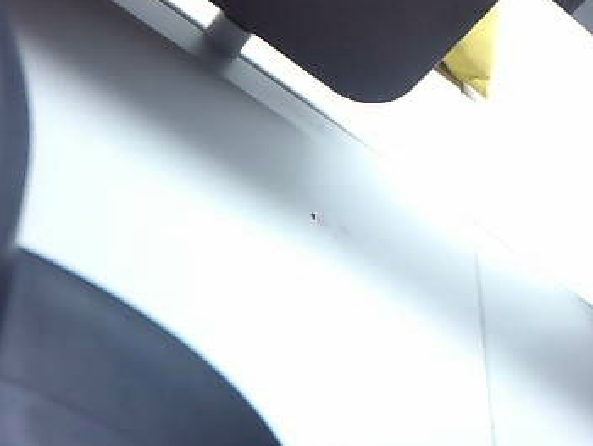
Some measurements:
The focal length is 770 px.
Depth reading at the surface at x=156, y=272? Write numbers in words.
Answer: thirty-two centimetres
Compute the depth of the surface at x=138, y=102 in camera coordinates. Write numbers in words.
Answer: thirty-eight centimetres
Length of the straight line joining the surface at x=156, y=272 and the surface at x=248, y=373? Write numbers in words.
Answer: five centimetres
